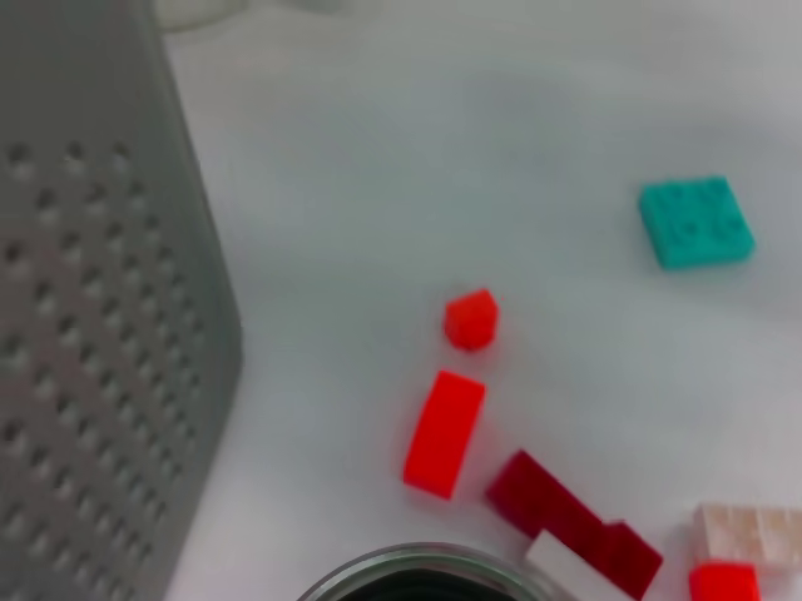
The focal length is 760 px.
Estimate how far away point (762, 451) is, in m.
0.24
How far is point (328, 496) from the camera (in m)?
0.23
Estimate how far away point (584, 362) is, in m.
0.26
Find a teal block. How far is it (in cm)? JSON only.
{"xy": [696, 222], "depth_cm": 27.2}
